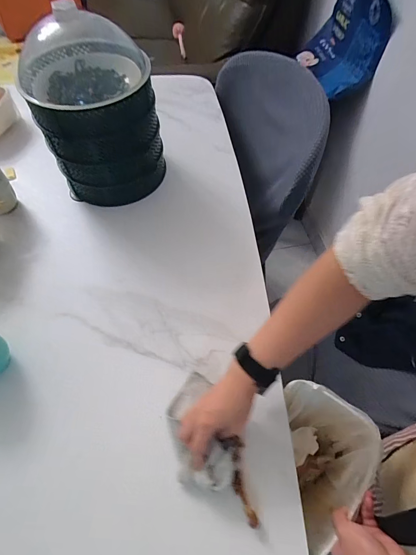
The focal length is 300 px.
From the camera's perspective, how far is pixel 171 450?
1.514ft

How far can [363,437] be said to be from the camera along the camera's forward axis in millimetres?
443

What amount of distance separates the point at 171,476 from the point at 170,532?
0.072 m

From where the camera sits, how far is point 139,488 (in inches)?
17.24

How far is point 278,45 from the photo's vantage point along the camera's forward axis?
5.095 feet

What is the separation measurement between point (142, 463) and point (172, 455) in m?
0.052

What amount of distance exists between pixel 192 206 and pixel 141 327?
31.1cm

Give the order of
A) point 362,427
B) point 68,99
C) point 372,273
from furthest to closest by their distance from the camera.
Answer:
point 68,99 → point 362,427 → point 372,273

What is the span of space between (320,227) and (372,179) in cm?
28.9

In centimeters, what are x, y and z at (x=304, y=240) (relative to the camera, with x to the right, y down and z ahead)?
(47.7, -17.1, 151.9)

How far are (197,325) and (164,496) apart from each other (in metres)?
0.276

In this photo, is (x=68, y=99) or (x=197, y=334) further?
(x=68, y=99)

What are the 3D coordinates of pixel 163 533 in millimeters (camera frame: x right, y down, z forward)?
(-65, 376, 399)

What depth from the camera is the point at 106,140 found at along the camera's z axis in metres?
0.554

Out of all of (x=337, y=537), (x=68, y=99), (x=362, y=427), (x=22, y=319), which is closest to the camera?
(x=337, y=537)

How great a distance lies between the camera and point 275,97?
91.8 centimetres

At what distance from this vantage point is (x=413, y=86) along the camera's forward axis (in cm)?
117.8

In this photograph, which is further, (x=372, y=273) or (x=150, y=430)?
(x=150, y=430)

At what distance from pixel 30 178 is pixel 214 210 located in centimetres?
44.3

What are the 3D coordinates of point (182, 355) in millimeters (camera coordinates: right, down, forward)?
(-44, 135, 499)

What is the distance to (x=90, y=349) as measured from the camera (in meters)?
0.513

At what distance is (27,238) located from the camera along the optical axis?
2.067 feet

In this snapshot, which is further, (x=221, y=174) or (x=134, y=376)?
(x=221, y=174)
